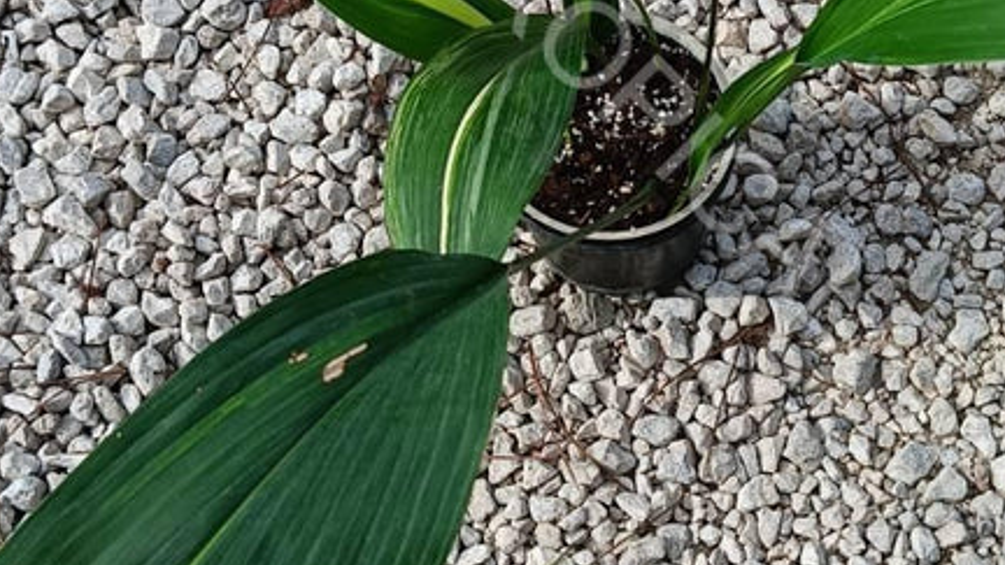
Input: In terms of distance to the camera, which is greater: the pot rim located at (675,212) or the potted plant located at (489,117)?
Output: the pot rim
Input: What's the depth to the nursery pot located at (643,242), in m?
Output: 1.577m
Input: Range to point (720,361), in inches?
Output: 65.1in
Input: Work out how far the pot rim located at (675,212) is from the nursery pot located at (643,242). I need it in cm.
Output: 2.4cm
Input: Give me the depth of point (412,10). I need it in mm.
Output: 1489mm
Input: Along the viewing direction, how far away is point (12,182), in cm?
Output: 173.4cm
